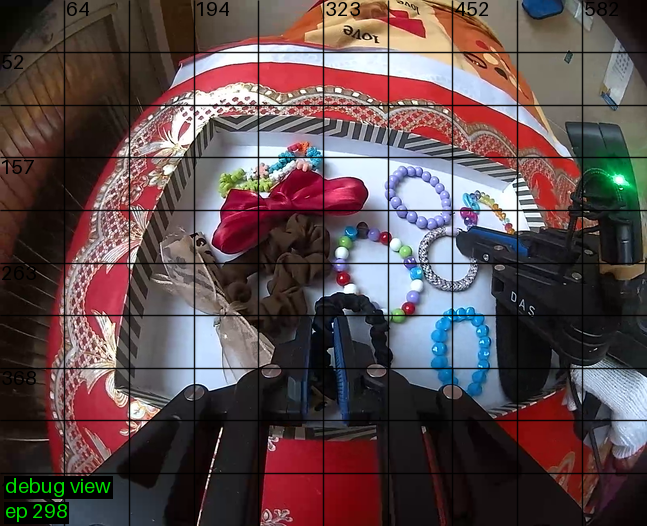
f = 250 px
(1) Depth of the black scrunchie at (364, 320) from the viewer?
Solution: 16 cm
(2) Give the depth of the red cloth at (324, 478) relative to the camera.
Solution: 11 cm
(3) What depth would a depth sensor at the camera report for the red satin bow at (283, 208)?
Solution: 16 cm
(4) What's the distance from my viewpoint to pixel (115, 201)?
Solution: 18 cm
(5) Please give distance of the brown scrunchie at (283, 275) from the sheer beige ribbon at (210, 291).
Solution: 4 cm
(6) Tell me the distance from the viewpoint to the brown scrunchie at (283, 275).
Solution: 15 cm
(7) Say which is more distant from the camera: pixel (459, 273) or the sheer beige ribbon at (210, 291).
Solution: Pixel (459, 273)
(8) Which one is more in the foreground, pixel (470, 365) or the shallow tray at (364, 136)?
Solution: Pixel (470, 365)
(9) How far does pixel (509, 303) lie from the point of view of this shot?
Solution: 12 cm
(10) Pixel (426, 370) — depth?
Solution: 15 cm
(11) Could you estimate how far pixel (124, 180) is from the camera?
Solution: 19 cm
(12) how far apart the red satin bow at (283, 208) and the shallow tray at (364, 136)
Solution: 11 cm
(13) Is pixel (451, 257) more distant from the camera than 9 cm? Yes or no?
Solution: Yes
